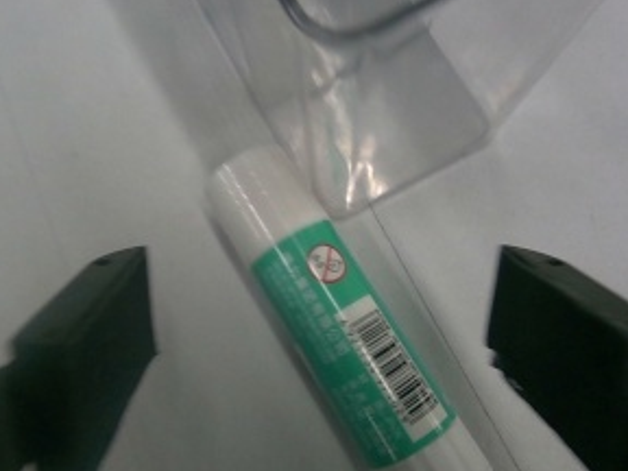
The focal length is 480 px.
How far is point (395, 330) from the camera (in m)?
0.113
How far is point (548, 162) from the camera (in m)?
0.138
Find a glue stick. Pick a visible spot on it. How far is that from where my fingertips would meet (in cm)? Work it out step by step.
Where the fingertips would meet: at (315, 275), depth ≈ 11.2 cm
Glue stick: at (428, 463), depth ≈ 10.6 cm
Forward = object depth - fingertip depth = 10.6 - 11.2 = -0.6 cm
Right of the fingertips ≈ 2.5 cm
Down from the fingertips ≈ 4.2 cm
Straight-line distance = √(forward² + right² + down²) = √((-0.6)² + 2.5² + 4.2²) = 4.9 cm
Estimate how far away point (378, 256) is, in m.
0.137
